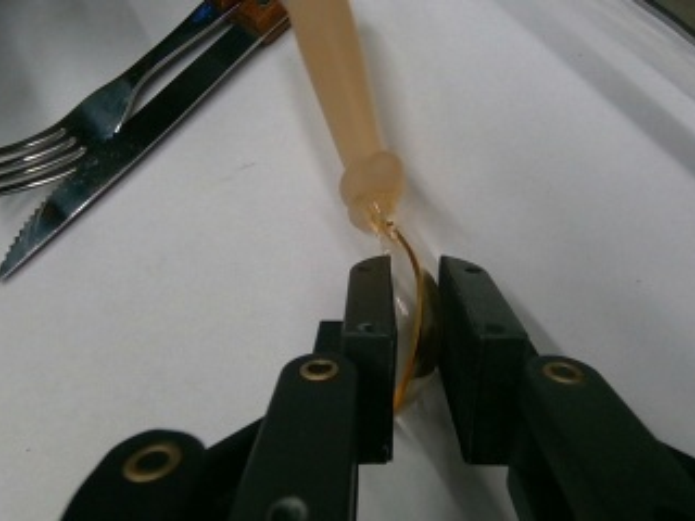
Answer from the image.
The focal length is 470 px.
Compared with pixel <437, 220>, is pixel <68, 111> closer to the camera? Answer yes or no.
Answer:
no
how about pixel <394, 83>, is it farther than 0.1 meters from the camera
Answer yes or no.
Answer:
yes
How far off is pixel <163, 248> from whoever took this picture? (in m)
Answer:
0.135 meters
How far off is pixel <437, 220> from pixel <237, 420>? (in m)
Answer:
0.070 meters
